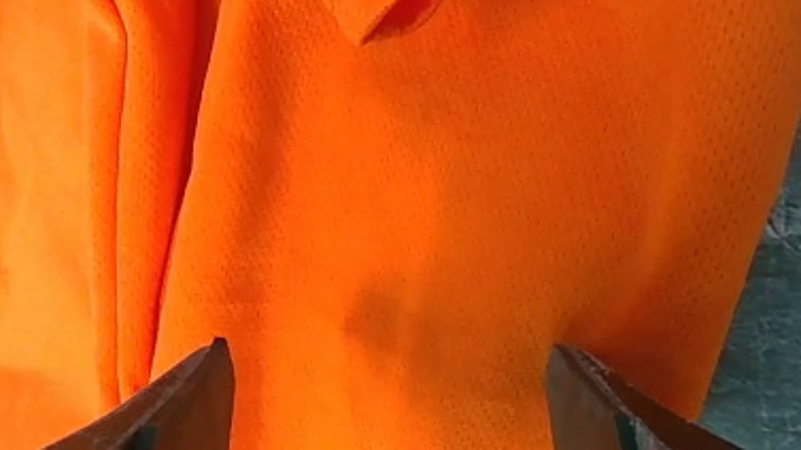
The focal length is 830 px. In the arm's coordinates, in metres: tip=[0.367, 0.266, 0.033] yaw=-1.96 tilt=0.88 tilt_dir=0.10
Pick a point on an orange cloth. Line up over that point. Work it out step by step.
Orange cloth: at (379, 64)
Spot straight below the gripper: (419, 356)
Error right in the picture ≈ -0.005 m
Error up in the picture ≈ 0.054 m
Picture right, in the arm's axes = (cos(yaw), sin(yaw)) = (cos(-1.96), sin(-1.96)) = (-0.379, -0.925)
Picture up, in the arm's axes = (-sin(yaw), cos(yaw)) = (0.925, -0.379)
Move = error right × picture right + error up × picture up = -0.005 × (-0.379, -0.925) + 0.054 × (0.925, -0.379) = (0.052, -0.016) m
New position = tip + move = (0.367, 0.266) + (0.052, -0.016) = (0.419, 0.250) m
Distance to move = √(0.052² + (-0.016)²) = 0.054 m
Lined up to begin with (within 0.02 m)? 0.054 ≥ 0.02, so no
